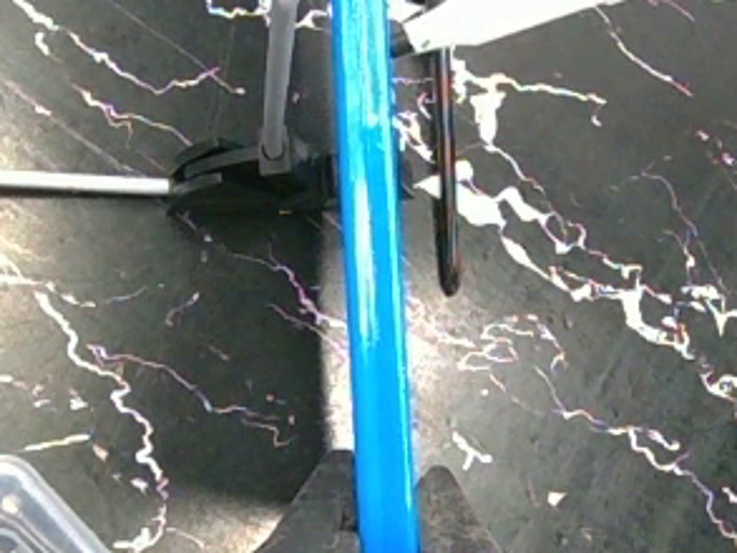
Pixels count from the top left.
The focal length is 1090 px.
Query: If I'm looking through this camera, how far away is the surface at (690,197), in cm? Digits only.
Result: 39.5
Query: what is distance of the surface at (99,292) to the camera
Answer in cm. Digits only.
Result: 31.3
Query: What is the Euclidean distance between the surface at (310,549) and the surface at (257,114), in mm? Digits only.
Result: 249
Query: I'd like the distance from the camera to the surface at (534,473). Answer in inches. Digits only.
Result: 13.9
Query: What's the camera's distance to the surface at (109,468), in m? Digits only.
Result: 0.306
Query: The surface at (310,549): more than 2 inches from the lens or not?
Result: yep
